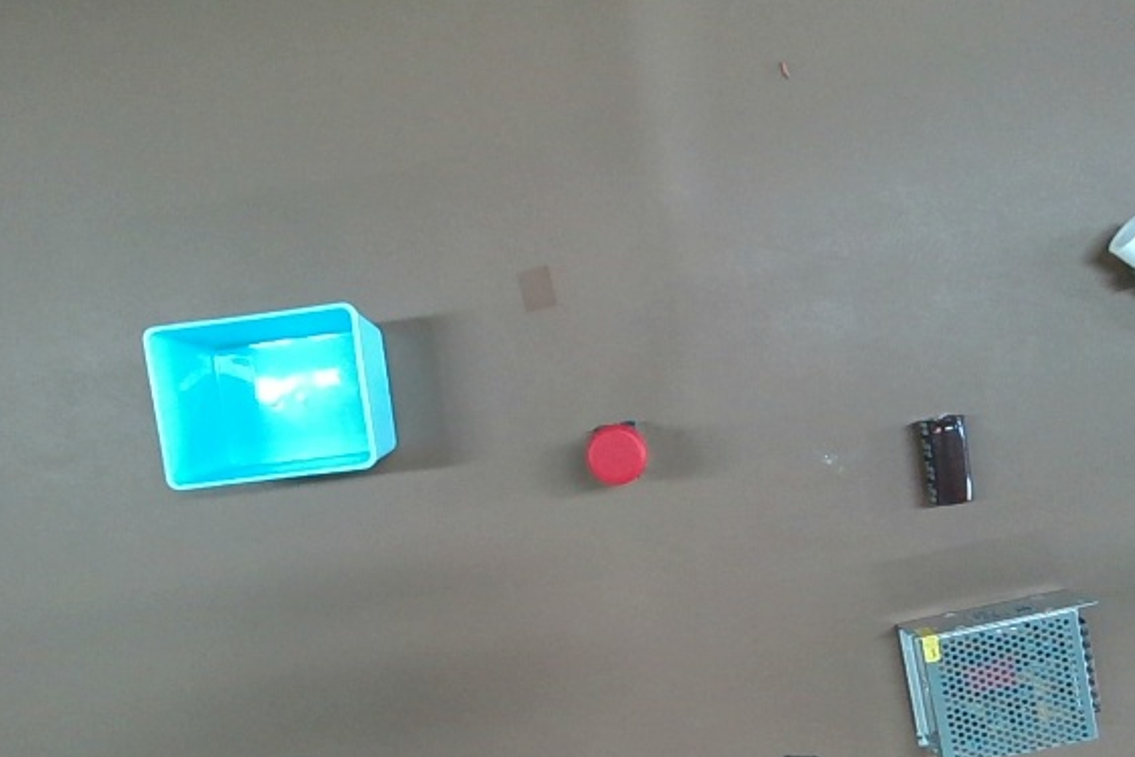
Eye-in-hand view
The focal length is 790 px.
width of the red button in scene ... 0.038 m
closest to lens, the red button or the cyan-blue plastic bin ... the red button
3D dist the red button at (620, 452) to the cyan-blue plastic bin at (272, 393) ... 0.273 m
